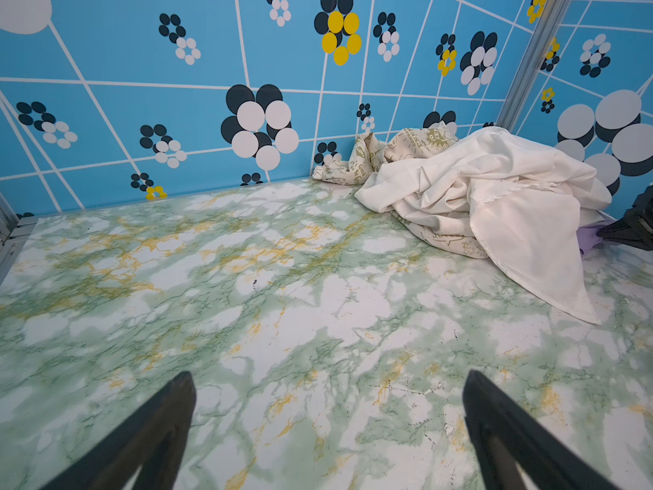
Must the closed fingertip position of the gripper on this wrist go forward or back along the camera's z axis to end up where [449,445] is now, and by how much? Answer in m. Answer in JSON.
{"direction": "forward", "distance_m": 0.188}

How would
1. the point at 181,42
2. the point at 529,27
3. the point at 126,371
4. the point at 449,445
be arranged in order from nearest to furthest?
the point at 449,445
the point at 126,371
the point at 181,42
the point at 529,27

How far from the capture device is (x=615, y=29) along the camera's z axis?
0.571m

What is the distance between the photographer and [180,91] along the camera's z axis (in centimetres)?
48.0

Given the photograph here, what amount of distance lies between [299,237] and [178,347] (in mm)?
239

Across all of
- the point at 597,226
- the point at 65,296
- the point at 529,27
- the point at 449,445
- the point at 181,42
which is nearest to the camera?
the point at 449,445

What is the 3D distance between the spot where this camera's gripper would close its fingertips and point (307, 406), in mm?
234

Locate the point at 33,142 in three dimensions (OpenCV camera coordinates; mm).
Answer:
(-485, -159, 445)

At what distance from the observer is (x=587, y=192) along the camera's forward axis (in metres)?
0.479

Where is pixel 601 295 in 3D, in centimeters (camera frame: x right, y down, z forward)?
(43.6, 7.5, 43.8)

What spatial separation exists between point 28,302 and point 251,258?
28.6 centimetres

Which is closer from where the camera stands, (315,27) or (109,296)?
(109,296)

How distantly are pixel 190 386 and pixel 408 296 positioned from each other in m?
0.358

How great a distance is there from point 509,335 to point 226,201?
52.1 centimetres

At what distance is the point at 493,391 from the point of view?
0.084 metres

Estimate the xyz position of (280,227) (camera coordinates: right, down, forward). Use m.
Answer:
(-0.083, -0.032, 0.506)

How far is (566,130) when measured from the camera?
69.7cm

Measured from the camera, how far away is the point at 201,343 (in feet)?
1.122

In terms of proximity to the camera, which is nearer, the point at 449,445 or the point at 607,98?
the point at 449,445

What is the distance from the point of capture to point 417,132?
1.875ft

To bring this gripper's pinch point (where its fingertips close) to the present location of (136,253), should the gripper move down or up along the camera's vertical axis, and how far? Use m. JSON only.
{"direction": "up", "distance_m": 0.034}

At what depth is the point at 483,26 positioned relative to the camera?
0.622 meters

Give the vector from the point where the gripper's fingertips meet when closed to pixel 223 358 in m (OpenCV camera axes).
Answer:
(-0.120, 0.079, 0.233)

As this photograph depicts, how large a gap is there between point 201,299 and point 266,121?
0.370 meters

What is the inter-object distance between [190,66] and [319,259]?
389mm

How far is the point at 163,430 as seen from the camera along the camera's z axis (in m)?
0.083

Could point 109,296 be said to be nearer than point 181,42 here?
Yes
